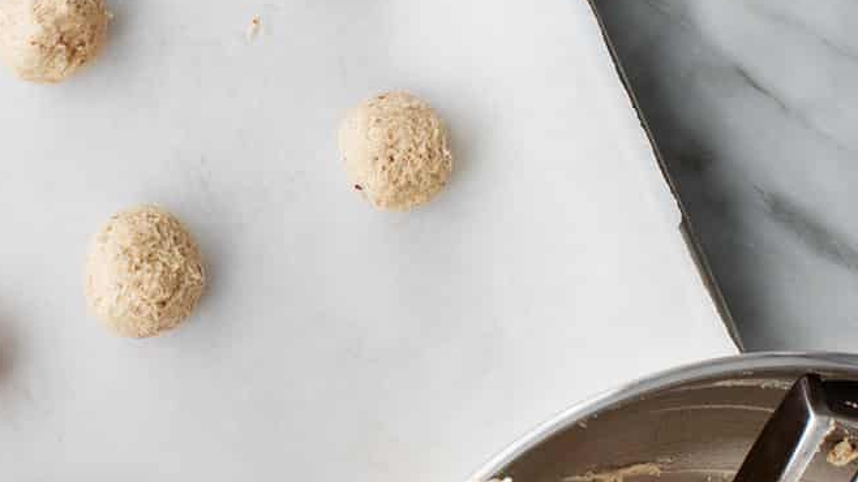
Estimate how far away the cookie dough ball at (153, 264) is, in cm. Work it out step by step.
Edge pixels: (146, 205), (146, 339)
True span ≈ 3.4 cm
Apparent span = 339 - 205 = 134 px
Focal length ≈ 3130 px
Distance = focal length * true span / apparent span = 3130 * 3.4 / 134 = 79.4 cm
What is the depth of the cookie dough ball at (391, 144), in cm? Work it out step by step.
Edge pixels: (398, 91), (398, 212)
True span ≈ 3.1 cm
Apparent span = 212 - 91 = 121 px
Distance = focal length * true span / apparent span = 3130 * 3.1 / 121 = 80.2 cm
